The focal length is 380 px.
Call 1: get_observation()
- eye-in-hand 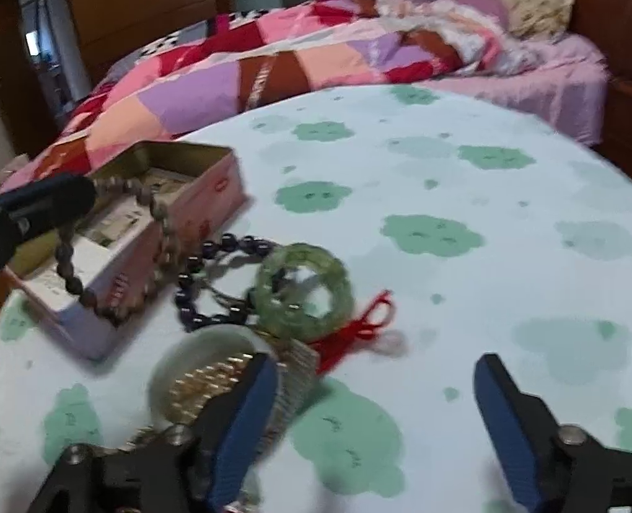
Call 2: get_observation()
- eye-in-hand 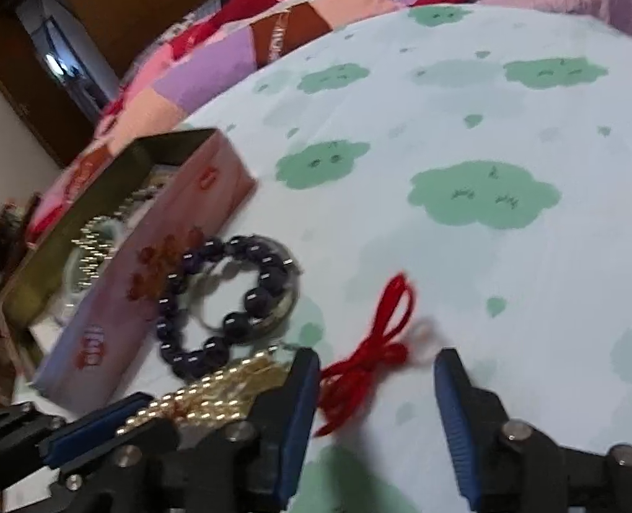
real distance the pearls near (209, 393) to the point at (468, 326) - 10.3 cm
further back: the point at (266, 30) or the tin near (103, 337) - the point at (266, 30)
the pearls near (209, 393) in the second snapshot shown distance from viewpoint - 14.1 cm
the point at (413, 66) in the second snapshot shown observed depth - 26.2 cm
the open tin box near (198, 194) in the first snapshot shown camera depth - 27.3 cm
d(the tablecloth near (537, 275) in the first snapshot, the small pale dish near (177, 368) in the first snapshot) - 21.6 cm
